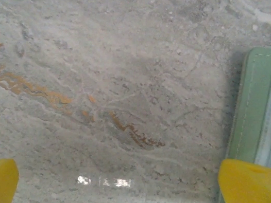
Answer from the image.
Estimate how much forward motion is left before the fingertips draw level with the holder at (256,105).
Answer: About 1.2 centimeters.
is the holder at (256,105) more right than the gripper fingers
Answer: Yes
